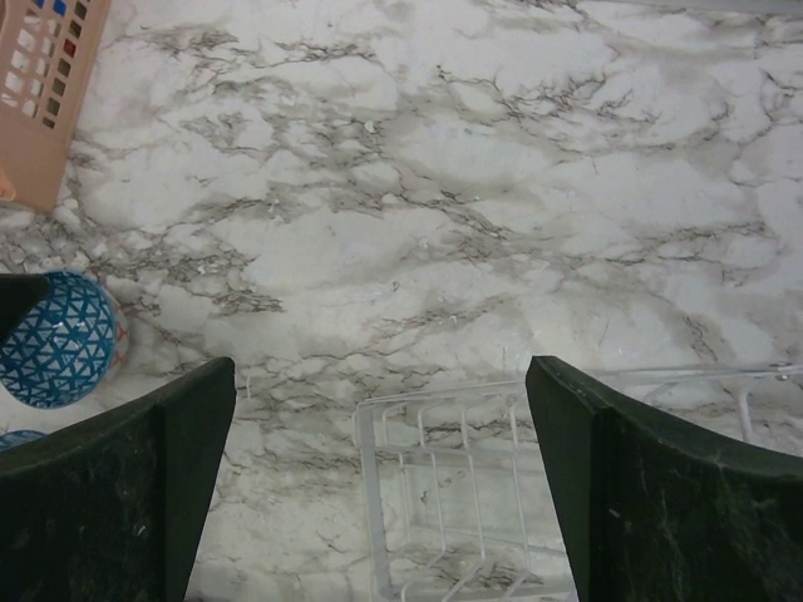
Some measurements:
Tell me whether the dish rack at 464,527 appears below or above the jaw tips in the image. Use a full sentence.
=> In the image, the dish rack at 464,527 is below the jaw tips.
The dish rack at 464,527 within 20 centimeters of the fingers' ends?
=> No
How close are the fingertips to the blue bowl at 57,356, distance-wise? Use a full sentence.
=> The separation between the fingertips and the blue bowl at 57,356 measures 36.3 centimeters.
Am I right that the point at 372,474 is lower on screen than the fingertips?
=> Yes.
